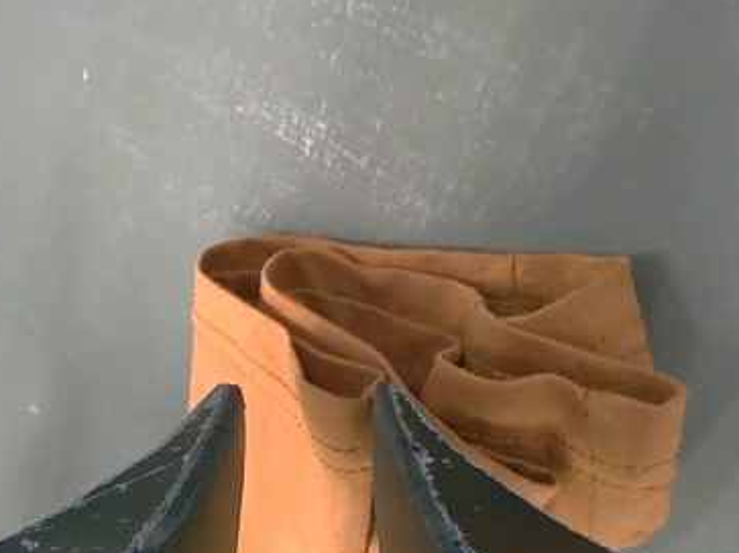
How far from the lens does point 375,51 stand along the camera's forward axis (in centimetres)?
18.0

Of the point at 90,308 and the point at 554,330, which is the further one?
the point at 90,308

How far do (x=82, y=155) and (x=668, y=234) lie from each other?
0.158 m

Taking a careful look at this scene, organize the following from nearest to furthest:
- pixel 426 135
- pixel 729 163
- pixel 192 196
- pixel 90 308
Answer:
pixel 729 163
pixel 426 135
pixel 192 196
pixel 90 308

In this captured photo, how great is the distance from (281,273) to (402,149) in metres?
0.039

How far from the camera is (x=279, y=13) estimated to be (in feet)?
0.617

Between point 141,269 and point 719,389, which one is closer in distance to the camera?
point 719,389

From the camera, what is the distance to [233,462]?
0.121 metres

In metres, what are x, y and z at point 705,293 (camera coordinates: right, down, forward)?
(0.067, 0.004, 0.162)

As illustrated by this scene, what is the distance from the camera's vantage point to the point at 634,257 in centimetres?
16.6

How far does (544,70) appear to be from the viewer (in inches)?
6.50

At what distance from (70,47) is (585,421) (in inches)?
6.59

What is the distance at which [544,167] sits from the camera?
17.0 cm

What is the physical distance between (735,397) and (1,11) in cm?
21.7

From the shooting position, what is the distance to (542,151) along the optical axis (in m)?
0.169

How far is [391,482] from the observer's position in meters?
0.111

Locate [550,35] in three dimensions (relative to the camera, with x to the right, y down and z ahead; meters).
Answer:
(0.036, -0.048, 0.163)

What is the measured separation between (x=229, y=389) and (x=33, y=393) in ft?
0.483

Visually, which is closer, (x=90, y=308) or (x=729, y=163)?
(x=729, y=163)

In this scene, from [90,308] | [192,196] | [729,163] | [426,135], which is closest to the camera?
[729,163]

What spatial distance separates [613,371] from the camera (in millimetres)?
155

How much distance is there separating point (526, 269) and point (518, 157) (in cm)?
2.4

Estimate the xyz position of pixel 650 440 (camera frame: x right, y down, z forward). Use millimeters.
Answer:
(52, 30, 149)
